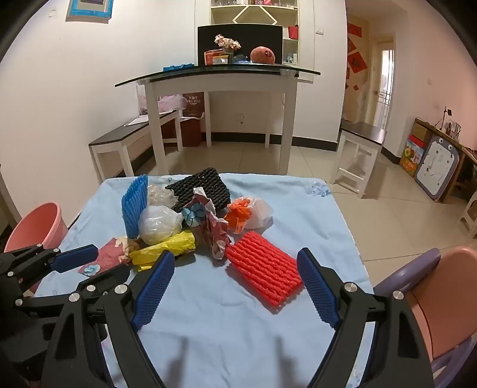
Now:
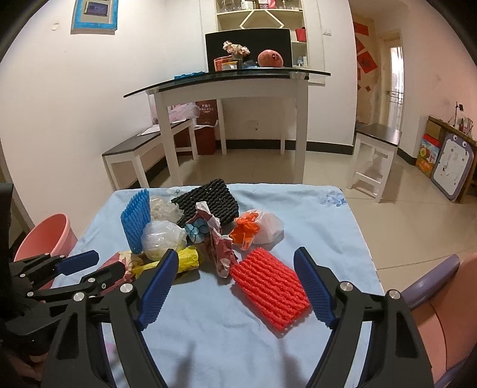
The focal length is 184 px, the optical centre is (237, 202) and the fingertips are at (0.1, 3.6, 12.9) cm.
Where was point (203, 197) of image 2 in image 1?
[196, 184]
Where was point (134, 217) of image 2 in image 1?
[133, 201]
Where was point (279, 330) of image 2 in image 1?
[274, 306]
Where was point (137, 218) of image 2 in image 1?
[136, 202]
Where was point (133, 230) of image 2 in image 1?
[131, 213]
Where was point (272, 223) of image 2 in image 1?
[263, 210]
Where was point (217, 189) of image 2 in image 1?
[210, 177]
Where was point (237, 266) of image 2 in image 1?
[233, 247]
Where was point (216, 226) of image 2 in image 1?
[213, 210]
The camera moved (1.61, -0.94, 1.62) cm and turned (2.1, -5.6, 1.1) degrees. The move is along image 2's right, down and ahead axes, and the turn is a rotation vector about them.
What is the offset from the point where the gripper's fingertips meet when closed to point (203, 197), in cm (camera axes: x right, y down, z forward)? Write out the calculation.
Match in image 1: (196, 184)
Lens distortion: small
With the camera's turn undone = (196, 184) rotated by (-2.1, 5.6, -1.1) degrees = (214, 192)
Disparity in x = 214 - 203 = 11 px
Pixels from centre = 214 - 237 = -23 px
Depth = (focal length * move right - pixels from centre * move ahead) / disparity = (184 * 1.61 - (-23) * 1.62) / 11 = (296.24 - (-37.26)) / 11 = 333.5 / 11 = 30.3 cm
Right of the camera = (x - centre x) * depth / focal length = (203 - 237) * 30.3 / 184 = -5.6 cm
Down from the camera = (y - centre y) * depth / focal length = (197 - 202) * 30.3 / 184 = -0.8 cm
Offset = (right, down, depth) - fingertips = (-5.6, -0.8, 30.3) - (0.1, 3.6, 12.9) = (-5.7, -4.4, 17.4) cm
Would closing now pinch that exact spot? no
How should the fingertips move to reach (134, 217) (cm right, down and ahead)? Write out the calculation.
Match in image 1: (133, 201)
Lens distortion: significant, but it mostly cancels in the depth
With the camera's turn undone = (133, 201) rotated by (-2.1, 5.6, -1.1) degrees = (156, 209)
Disparity in x = 156 - 134 = 22 px
Pixels from centre = 156 - 237 = -81 px
Depth = (focal length * move right - pixels from centre * move ahead) / disparity = (184 * 1.61 - (-81) * 1.62) / 22 = (296.24 - (-131.22)) / 22 = 427.46 / 22 = 19.4 cm
Right of the camera: about -12.3 cm
Down from the camera: about 1.8 cm
Offset = (right, down, depth) - fingertips = (-12.3, 1.8, 19.4) - (0.1, 3.6, 12.9) = (-12.4, -1.8, 6.5) cm
Would closing now pinch that exact spot? no
